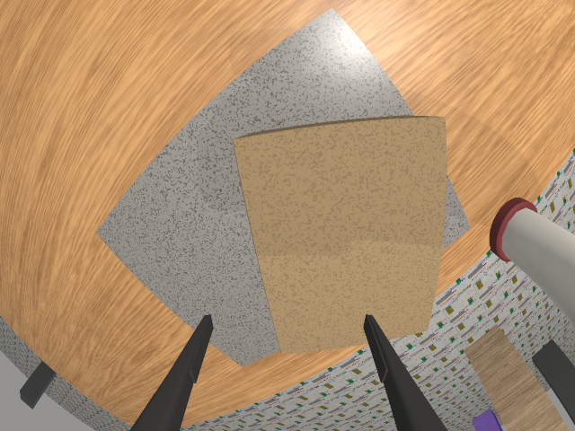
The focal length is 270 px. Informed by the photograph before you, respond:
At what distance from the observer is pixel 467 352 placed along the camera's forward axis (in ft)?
4.017

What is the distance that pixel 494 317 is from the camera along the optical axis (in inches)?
45.96

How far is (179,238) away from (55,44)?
1.068 ft

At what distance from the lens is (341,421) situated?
1.535 metres

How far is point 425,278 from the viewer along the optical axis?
0.697 feet

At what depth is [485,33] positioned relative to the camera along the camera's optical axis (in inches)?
7.75

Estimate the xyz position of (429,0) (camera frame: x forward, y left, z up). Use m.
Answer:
(0.191, -0.154, 0.232)

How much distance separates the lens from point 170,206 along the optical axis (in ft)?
0.923

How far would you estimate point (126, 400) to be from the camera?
0.465 meters

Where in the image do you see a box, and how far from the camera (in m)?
(346, 225), 0.196 m

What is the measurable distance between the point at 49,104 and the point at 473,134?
1.752ft

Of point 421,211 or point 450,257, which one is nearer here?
point 421,211

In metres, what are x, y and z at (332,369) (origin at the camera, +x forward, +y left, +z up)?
(1.280, -0.249, -0.846)

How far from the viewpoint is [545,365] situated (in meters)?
1.217

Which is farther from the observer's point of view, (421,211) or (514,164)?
(514,164)

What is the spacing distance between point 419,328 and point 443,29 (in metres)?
0.320

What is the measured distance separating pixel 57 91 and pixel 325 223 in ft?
1.210

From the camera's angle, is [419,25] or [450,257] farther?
[450,257]
